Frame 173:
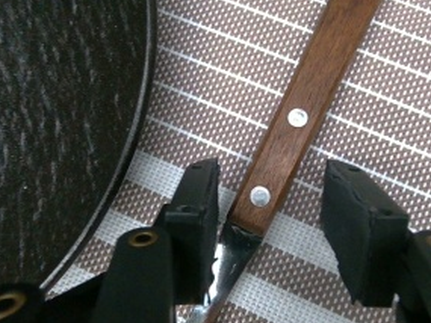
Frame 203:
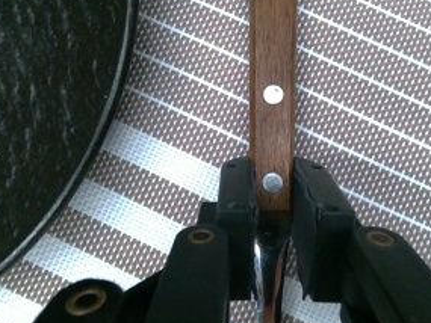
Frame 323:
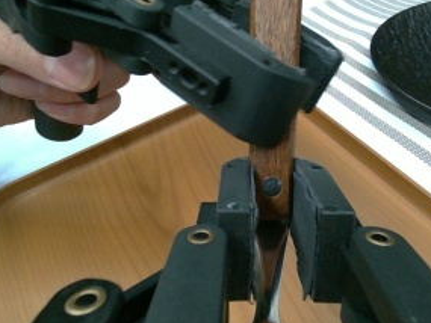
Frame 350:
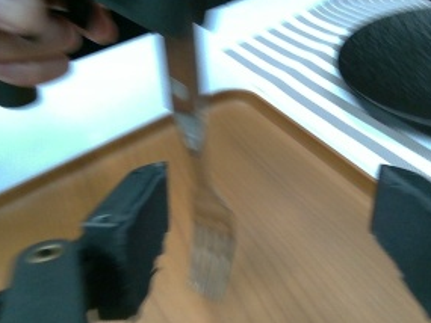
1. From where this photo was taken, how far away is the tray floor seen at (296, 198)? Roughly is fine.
22 cm.
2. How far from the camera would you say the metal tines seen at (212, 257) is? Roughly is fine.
20 cm.
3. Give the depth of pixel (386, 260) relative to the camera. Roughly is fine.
18 cm.
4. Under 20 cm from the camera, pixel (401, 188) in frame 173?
Yep.
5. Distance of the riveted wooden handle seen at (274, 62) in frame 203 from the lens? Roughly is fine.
8 cm.
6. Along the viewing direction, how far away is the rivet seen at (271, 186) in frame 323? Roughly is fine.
9 cm.
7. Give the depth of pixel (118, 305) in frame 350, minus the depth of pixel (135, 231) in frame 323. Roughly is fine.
-15 cm.
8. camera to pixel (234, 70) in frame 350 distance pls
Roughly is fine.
36 cm.
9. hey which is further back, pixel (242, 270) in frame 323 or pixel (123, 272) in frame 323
Pixel (123, 272) in frame 323.
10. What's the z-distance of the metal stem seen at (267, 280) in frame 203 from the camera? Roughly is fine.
9 cm.
